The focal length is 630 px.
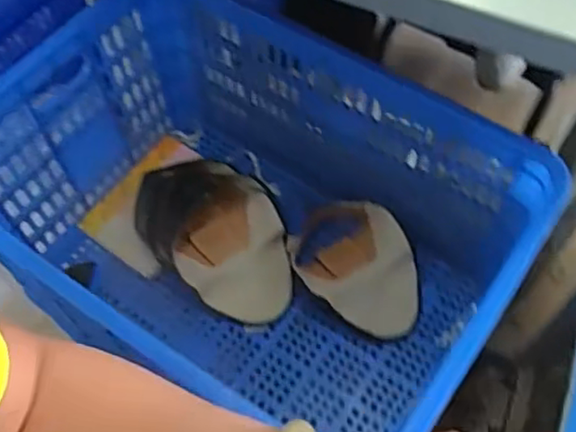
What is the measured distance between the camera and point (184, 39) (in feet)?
2.935

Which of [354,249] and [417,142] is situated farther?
[354,249]

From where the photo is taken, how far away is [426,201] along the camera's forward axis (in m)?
0.829

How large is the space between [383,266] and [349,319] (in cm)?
9.0

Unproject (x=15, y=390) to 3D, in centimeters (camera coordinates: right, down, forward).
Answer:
(-16.0, 10.3, 36.7)

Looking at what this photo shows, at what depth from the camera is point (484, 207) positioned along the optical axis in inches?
30.12

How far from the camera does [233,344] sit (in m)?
0.861

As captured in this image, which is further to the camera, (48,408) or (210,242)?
(210,242)

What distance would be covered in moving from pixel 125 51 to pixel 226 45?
137mm

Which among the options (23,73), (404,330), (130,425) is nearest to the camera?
(130,425)

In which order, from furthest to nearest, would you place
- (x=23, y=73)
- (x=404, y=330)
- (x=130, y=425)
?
(x=404, y=330)
(x=23, y=73)
(x=130, y=425)

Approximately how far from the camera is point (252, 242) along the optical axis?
904 mm

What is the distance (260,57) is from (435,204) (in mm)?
309

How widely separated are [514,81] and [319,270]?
0.595 meters

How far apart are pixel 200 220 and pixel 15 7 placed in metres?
0.516

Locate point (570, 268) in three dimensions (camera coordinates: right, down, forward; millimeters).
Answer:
(565, 105, 1239)

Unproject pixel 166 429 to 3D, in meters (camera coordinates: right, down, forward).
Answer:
(-0.070, 0.123, 0.354)

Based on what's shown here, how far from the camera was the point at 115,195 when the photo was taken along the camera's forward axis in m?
0.985

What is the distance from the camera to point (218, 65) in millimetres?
911

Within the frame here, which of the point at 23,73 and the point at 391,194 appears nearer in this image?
the point at 23,73

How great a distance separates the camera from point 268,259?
90.2 cm

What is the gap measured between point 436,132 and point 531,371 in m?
0.463

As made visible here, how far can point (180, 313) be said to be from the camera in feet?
2.916
